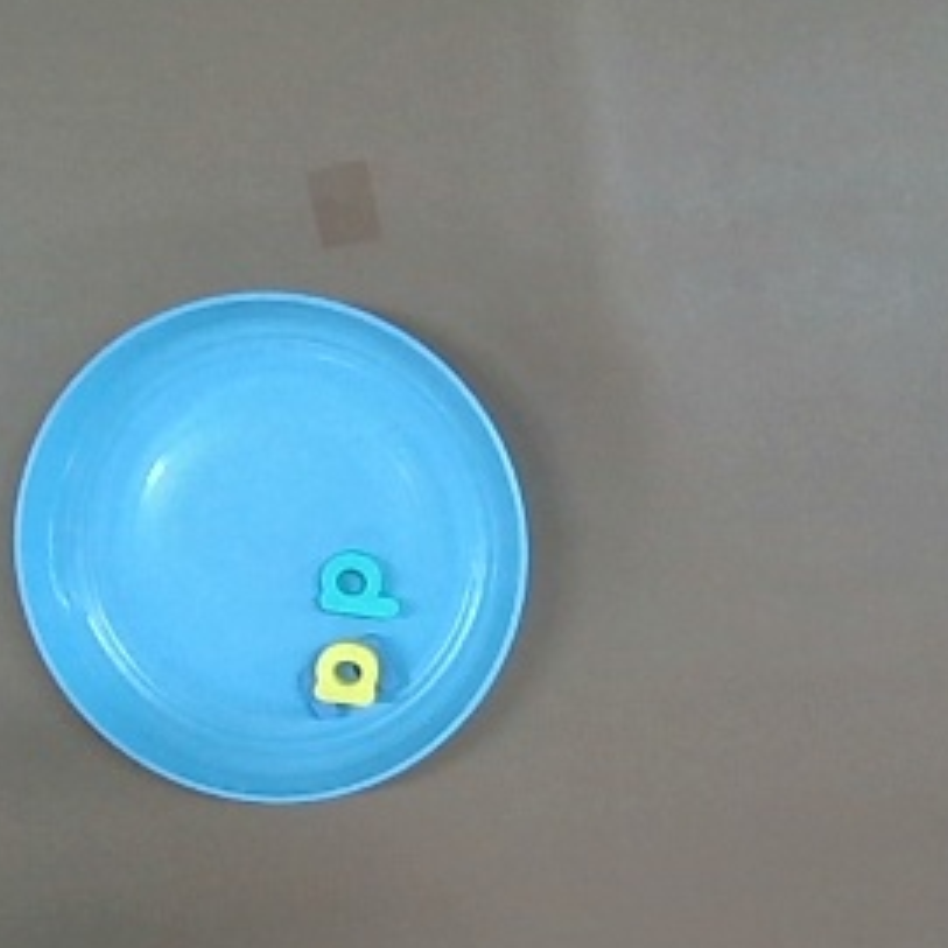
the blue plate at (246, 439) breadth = 196 mm.
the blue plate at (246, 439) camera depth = 532 mm.
